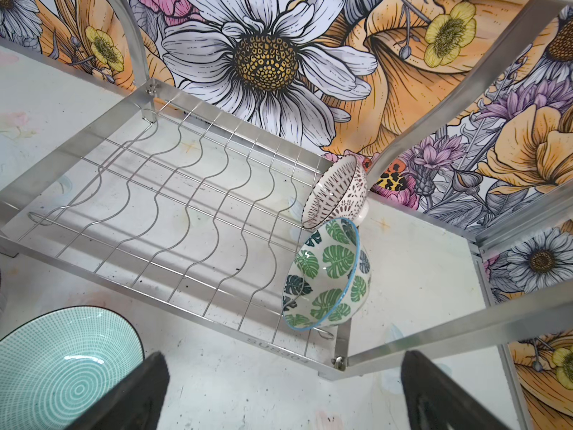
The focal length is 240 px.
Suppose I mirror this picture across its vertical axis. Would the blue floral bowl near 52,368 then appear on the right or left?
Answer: right
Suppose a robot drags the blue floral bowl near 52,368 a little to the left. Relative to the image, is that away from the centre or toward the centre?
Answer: away from the centre
